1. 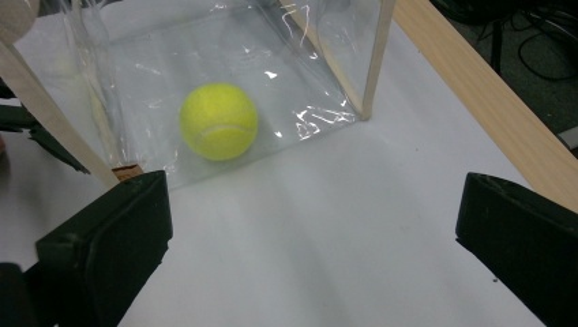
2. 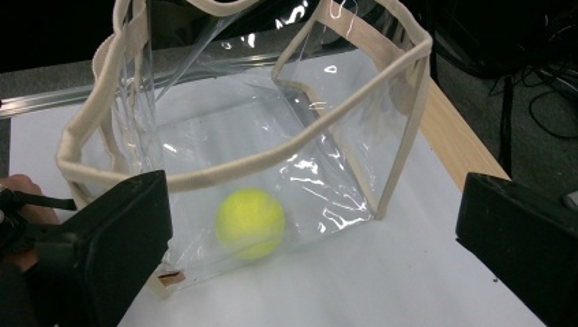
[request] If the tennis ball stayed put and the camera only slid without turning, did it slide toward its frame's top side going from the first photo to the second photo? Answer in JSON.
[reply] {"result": "yes"}
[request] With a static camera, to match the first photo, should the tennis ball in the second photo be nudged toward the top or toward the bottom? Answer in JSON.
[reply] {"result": "toward the top"}
